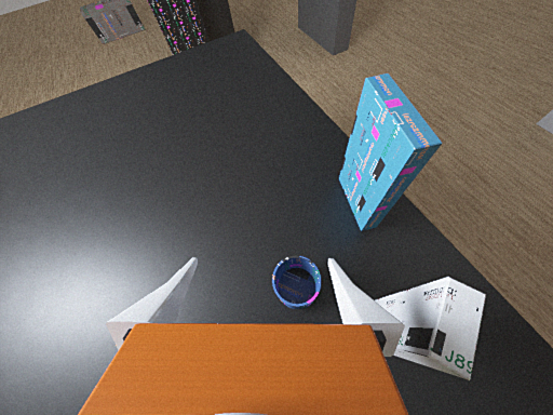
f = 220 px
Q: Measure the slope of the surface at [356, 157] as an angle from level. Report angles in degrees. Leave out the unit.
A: 90
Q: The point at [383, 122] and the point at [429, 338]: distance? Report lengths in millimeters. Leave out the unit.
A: 169
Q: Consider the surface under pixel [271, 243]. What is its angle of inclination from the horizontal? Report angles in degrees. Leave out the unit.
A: 0
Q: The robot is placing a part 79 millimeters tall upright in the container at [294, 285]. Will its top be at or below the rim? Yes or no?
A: no
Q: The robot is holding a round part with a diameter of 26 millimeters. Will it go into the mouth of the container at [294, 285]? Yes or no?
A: yes
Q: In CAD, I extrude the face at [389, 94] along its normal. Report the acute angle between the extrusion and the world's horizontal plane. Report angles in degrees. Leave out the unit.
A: 90
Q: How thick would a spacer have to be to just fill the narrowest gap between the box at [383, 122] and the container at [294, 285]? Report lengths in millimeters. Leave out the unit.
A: 95
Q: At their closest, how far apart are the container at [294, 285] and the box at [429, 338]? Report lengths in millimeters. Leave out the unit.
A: 64
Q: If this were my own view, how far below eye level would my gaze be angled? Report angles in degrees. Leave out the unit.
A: 62
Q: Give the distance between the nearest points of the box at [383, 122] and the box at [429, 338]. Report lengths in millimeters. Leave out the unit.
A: 92
